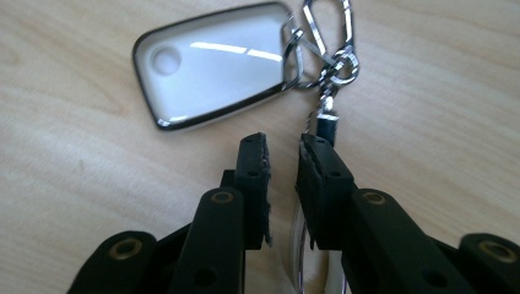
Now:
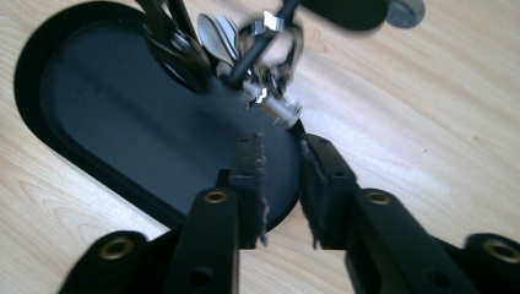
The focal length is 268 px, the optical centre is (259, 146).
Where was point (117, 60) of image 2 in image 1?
out of view
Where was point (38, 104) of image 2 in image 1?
out of view
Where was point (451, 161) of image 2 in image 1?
out of view
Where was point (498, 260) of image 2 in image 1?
on the gripper
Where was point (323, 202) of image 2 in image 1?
on the gripper
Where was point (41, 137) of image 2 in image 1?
out of view
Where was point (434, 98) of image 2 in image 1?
out of view
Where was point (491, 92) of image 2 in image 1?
out of view
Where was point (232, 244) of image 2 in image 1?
on the gripper
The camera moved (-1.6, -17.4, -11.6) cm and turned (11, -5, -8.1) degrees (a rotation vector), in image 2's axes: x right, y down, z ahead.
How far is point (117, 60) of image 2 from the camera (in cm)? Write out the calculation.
Same point in image 1: out of view, so can't triangulate
Depth ≈ 27.8 cm
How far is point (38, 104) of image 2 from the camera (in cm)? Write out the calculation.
Same point in image 1: out of view, so can't triangulate
Depth ≈ 26.8 cm
